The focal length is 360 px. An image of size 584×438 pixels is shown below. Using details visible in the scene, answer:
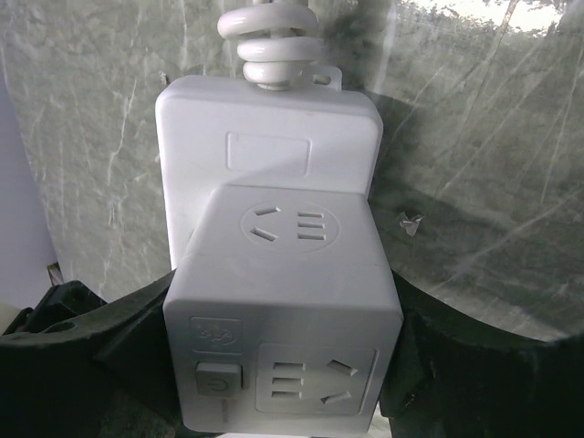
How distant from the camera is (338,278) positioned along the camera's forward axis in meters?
0.09

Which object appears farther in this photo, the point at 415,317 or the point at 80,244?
the point at 80,244

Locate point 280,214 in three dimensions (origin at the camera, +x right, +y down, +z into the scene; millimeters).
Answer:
(-6, -1, 117)

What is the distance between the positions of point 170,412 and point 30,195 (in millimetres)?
600

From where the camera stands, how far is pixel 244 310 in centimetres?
8.6

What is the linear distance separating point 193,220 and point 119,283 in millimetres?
343

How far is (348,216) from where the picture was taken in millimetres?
118

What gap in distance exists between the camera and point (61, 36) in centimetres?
29.3

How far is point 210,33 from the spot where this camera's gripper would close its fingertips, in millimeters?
128

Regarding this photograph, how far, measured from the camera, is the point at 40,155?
1.448 feet

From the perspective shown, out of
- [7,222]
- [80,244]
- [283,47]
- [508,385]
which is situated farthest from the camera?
[7,222]

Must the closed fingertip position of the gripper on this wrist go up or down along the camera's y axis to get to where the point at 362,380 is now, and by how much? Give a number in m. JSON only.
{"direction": "down", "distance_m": 0.026}

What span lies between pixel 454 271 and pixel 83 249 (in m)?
0.48

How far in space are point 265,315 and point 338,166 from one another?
0.200ft

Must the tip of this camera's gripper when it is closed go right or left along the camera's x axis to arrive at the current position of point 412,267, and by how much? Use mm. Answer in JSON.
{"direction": "right", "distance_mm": 57}

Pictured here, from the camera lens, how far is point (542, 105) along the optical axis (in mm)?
110

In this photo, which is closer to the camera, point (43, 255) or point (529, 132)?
point (529, 132)

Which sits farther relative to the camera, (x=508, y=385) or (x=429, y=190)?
(x=429, y=190)

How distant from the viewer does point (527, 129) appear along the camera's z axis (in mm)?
115

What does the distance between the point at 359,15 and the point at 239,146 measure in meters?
0.07

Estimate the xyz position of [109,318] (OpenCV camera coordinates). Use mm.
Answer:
(-43, 23, 81)

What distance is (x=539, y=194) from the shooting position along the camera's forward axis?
0.392 ft

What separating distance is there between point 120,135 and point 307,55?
0.751 feet

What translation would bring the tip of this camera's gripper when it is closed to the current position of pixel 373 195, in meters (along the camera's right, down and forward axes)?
(0.039, -0.028, 0.011)

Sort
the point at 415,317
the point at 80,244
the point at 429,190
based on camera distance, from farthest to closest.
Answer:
1. the point at 80,244
2. the point at 429,190
3. the point at 415,317

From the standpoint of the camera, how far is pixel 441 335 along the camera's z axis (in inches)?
2.67

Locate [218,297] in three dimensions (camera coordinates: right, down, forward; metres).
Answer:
(-0.019, 0.019, 0.086)
